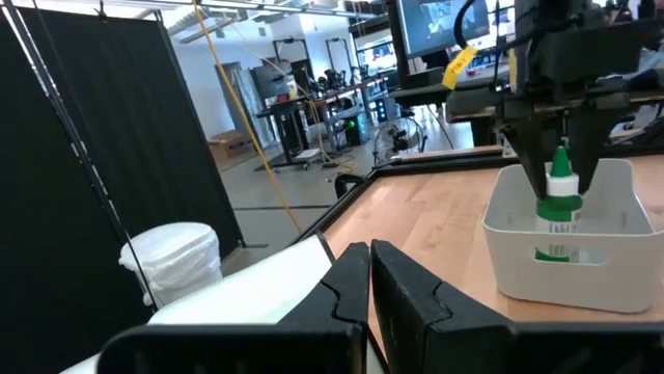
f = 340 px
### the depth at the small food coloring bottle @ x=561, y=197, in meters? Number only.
0.276

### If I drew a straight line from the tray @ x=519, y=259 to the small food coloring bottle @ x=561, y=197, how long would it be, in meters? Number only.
0.069

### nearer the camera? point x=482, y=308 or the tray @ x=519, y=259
point x=482, y=308

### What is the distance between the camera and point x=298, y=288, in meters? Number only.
0.143

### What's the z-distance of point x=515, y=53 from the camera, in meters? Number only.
0.298

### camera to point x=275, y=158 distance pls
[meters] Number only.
4.955

